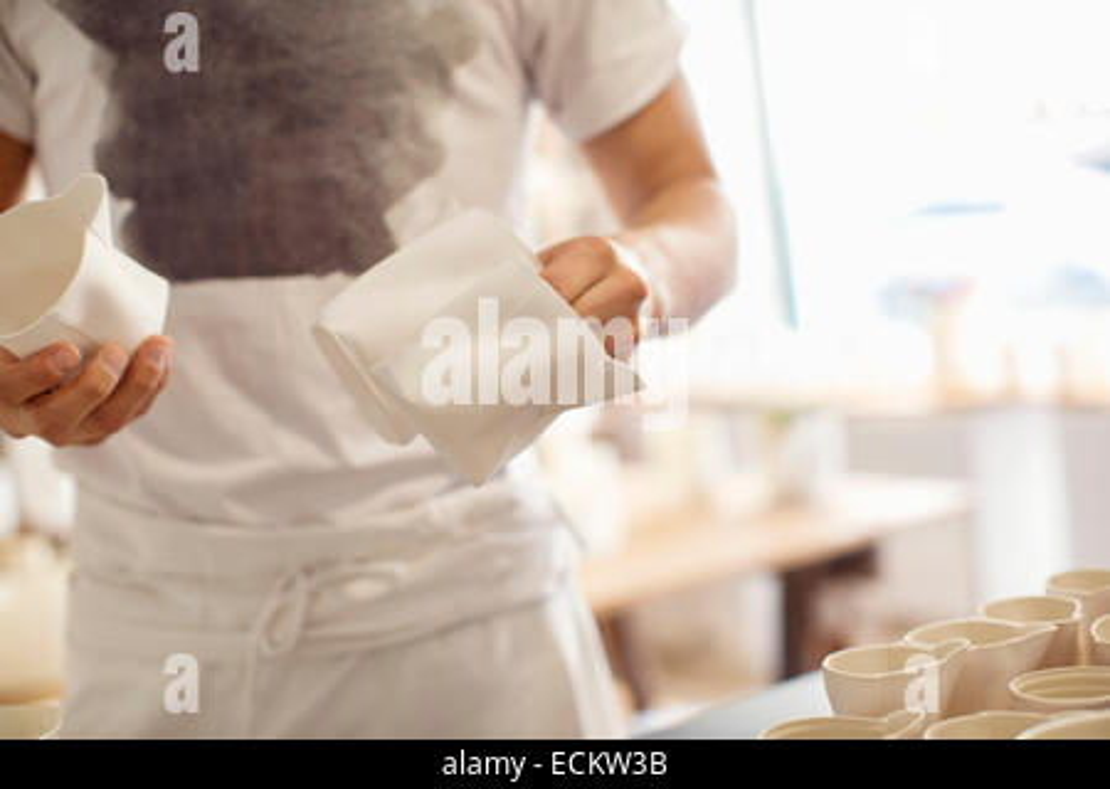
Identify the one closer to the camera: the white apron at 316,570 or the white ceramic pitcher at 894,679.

white ceramic pitcher

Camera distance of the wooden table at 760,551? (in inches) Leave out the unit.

148.4

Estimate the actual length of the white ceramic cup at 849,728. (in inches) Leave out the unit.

4.0

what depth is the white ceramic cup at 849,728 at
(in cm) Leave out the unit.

134.1

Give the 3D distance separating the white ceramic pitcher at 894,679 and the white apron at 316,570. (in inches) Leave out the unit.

20.1

